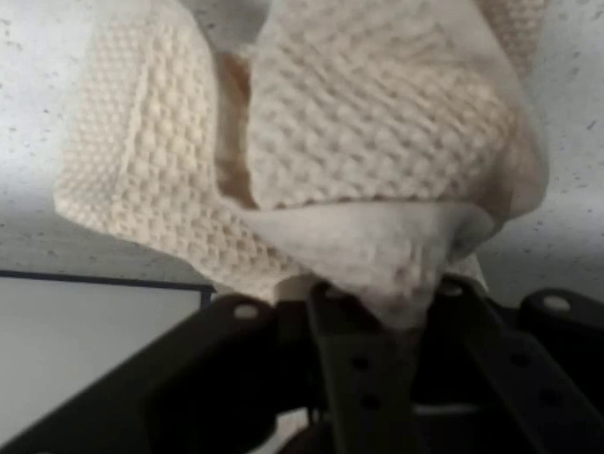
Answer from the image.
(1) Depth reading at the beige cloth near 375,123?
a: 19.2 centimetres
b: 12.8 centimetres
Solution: b: 12.8 centimetres
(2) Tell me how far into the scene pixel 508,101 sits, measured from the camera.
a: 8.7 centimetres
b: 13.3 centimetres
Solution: b: 13.3 centimetres
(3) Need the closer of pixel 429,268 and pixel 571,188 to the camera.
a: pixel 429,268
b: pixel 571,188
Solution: a: pixel 429,268
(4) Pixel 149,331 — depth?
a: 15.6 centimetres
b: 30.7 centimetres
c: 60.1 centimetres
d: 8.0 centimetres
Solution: b: 30.7 centimetres
